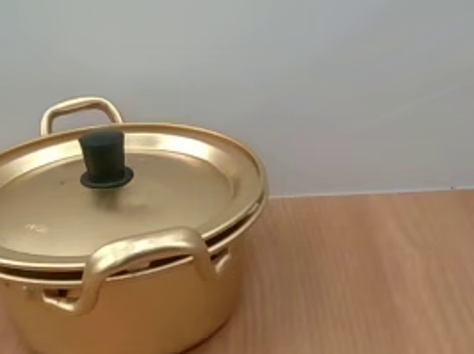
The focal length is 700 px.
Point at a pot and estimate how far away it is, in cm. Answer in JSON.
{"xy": [122, 305], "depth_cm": 31.8}
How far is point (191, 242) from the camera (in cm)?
29.8
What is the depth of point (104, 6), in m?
0.440
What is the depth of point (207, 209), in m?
0.340
